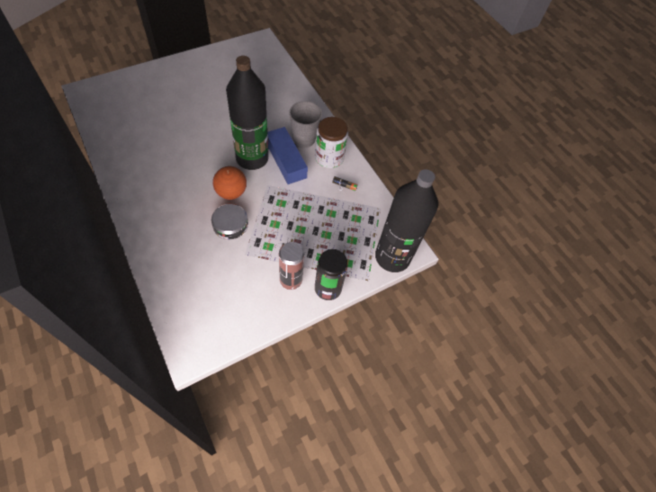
Which is nearer to the camera, would you say: the spot at column 399, row 222 or the spot at column 289, row 221? Reply in plain English. Answer: the spot at column 399, row 222
Which is nearer to the camera, would you say: the can at column 229, row 221 or the spot at column 438, row 138? Reply in plain English. Answer: the can at column 229, row 221
Which is nearer to the camera, would you say: the spot at column 313, row 143 or the bottle at column 247, row 116? Reply in plain English. Answer: the bottle at column 247, row 116
Which is nearer to the camera, would you say: the spot at column 307, row 246 or the jar at column 330, row 274? Reply in plain English. Answer: the jar at column 330, row 274
Which is nearer to the camera, would you say: the spot at column 217, row 226 or the spot at column 464, row 281? Reply in plain English. Answer: the spot at column 217, row 226
